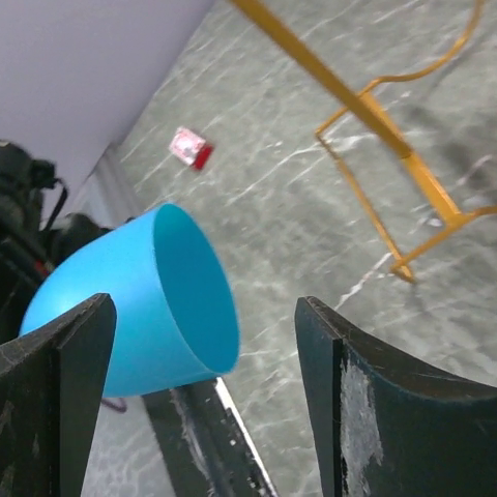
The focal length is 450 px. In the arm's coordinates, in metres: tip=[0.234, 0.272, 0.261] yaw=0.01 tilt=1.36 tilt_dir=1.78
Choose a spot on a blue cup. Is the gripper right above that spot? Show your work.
Blue cup: at (151, 264)
Going straight down, the gripper lands at: (459, 376)
Offset right in the picture: about -0.031 m
Offset up in the picture: about 0.022 m
Picture right, in the arm's axes = (cos(yaw), sin(yaw)) = (cos(0.01), sin(0.01)) = (1.000, 0.010)
Picture up, in the arm's axes = (-sin(yaw), cos(yaw)) = (-0.010, 1.000)
Move = offset right * picture right + offset up * picture up = -0.031 * (1.000, 0.010) + 0.022 * (-0.010, 1.000) = (-0.031, 0.022) m
New position = tip + move = (0.234, 0.272) + (-0.031, 0.022) = (0.203, 0.294) m
Length of the move = sqrt((-0.031)^2 + 0.022^2) = 0.038 m
Lined up (within 0.02 m)? 0.038 >= 0.02, so no
